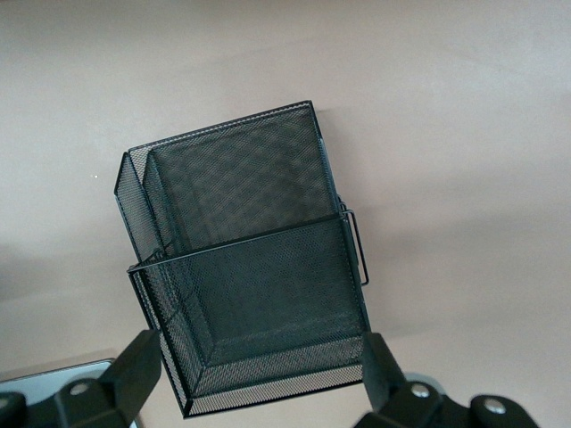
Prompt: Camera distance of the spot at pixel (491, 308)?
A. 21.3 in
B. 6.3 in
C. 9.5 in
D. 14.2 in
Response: A.

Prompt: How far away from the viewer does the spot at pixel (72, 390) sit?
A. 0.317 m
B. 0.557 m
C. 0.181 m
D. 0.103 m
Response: D.

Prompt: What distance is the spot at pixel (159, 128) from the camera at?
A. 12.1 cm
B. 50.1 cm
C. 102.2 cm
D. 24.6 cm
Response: B.

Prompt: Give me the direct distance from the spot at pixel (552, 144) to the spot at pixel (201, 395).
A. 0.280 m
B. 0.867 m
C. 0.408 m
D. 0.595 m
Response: D.

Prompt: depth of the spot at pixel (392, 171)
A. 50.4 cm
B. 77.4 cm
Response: A.

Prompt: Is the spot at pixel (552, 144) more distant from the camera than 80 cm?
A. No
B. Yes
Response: A.

